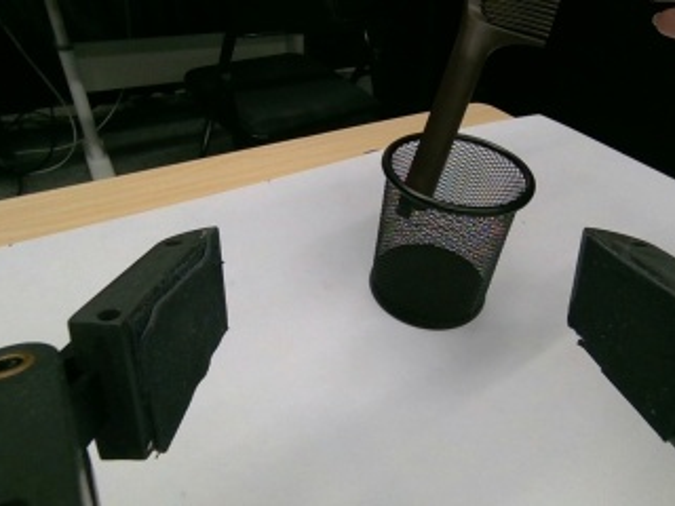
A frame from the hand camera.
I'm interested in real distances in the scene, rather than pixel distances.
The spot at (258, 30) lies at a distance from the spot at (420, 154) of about 832 mm.
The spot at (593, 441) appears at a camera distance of 242 mm.
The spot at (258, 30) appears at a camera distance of 951 mm.
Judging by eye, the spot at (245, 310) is 304 mm from the camera.
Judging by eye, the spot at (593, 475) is 228 mm from the camera.
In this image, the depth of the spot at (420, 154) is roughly 254 mm.
